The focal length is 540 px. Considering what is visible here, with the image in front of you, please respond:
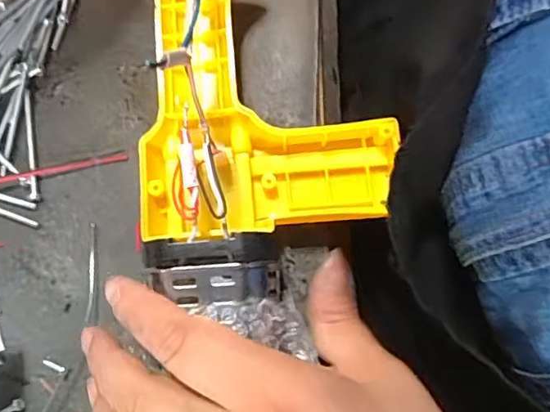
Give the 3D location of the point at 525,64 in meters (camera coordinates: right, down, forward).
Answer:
(0.086, -0.050, 0.200)

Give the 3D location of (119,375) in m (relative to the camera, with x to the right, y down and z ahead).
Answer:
(-0.059, 0.064, 0.203)

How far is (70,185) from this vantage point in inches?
10.62

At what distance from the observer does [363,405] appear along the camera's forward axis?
18.6 cm

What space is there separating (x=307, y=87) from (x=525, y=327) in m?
0.15

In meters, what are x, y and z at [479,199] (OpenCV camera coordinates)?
(0.075, -0.003, 0.218)

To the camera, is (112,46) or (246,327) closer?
(246,327)

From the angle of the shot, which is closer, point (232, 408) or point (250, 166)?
point (232, 408)

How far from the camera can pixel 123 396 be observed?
0.20m

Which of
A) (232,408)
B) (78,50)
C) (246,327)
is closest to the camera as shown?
(232,408)

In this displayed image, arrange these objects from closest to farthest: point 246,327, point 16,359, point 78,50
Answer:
point 246,327, point 16,359, point 78,50

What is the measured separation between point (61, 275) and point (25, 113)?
0.09 metres

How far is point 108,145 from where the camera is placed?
269 millimetres

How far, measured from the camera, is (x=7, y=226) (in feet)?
0.87

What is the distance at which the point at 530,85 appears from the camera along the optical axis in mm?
199

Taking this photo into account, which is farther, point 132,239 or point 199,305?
point 132,239

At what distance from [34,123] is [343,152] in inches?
6.42

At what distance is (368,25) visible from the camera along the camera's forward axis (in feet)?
1.18

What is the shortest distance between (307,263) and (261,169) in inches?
1.96

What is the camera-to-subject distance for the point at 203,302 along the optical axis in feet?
0.69

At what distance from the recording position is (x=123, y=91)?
0.28 metres

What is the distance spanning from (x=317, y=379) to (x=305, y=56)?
0.557 ft
